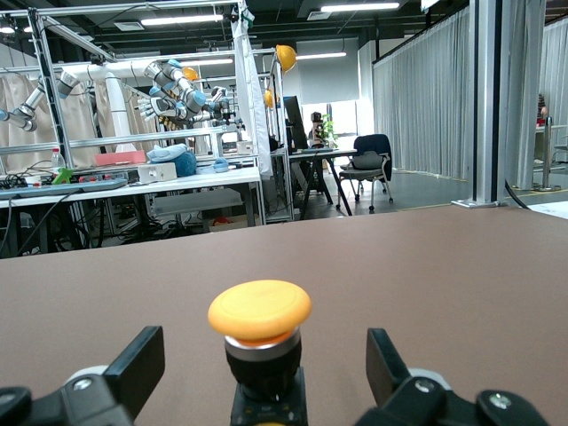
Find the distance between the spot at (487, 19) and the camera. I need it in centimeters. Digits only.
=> 48.7
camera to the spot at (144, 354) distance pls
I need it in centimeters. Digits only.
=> 13.0
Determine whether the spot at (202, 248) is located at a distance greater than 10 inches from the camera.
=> yes
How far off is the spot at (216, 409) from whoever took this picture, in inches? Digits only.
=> 7.0
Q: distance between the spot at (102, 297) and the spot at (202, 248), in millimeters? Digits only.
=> 149
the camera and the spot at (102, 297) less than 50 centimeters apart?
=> yes
